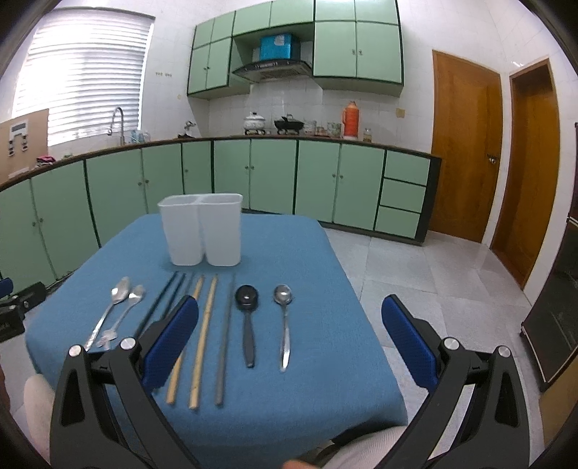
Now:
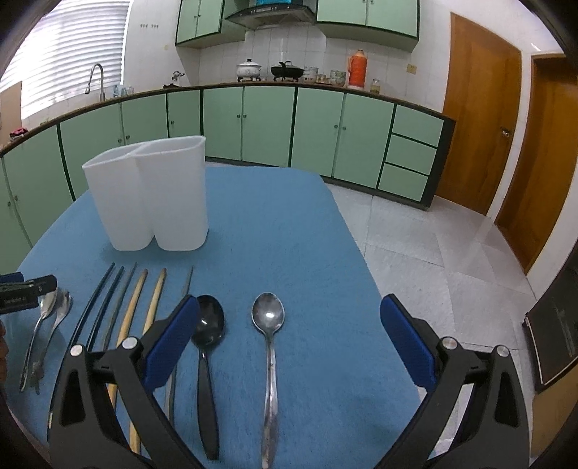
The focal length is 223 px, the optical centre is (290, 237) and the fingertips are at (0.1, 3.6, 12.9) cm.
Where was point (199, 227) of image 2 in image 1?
[236, 253]
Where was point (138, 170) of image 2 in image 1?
[197, 213]
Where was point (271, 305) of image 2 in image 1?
[285, 289]
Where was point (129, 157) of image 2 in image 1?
[198, 205]
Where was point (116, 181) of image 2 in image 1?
[185, 218]
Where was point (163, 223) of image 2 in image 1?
[213, 248]
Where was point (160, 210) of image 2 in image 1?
[214, 239]
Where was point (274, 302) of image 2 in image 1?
[286, 289]
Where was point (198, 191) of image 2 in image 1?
[239, 229]
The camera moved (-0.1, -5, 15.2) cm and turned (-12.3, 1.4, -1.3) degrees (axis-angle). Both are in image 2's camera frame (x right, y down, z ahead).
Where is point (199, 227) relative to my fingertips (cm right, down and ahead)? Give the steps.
Match in image 1: (236, 253)
Lens distortion: too large to triangulate
Depth by eye ≈ 23.8 cm
Right of the camera ≈ -10.4 cm
Down from the camera ≈ -1.1 cm
Offset = (right, down, depth) - fingertips = (-10.4, -1.1, 23.8) - (0.1, 3.6, 12.9) = (-10.5, -4.7, 10.9) cm
Between the fingers? no
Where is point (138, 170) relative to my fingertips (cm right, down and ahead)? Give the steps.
Match in image 1: (197, 213)
Lens distortion: too large to triangulate
Depth by eye ≈ 17.7 cm
Right of the camera ≈ -15.3 cm
Down from the camera ≈ -6.6 cm
Offset = (right, down, depth) - fingertips = (-15.3, -6.6, 17.7) - (0.1, 3.6, 12.9) = (-15.4, -10.2, 4.8) cm
Between the fingers? no
